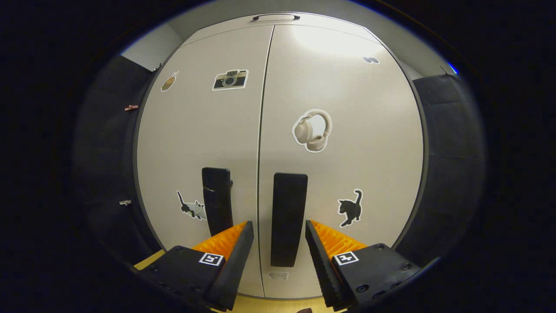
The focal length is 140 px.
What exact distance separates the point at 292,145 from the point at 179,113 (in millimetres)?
205

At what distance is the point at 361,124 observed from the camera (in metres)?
0.166

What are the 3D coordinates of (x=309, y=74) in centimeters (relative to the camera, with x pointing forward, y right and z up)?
(17.0, 4.7, 14.7)

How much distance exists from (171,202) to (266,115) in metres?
0.241

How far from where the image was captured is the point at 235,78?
17.6 cm

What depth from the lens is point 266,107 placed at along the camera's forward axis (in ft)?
0.571

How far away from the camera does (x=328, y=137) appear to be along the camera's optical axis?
0.169 metres

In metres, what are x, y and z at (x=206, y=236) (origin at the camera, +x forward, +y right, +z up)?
(0.187, -0.130, -0.155)

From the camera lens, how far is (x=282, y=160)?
0.571ft

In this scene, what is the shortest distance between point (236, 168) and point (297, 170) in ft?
0.259

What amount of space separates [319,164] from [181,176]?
0.211 metres

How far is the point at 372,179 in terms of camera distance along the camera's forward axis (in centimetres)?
17.1

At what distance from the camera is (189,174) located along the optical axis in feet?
0.604

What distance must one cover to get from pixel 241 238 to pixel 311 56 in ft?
0.974

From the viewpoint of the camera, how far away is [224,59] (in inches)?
7.02

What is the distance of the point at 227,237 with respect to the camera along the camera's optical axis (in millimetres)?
95

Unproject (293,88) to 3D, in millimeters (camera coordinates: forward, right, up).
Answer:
(171, 21, 113)

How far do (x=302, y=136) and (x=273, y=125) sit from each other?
0.133ft
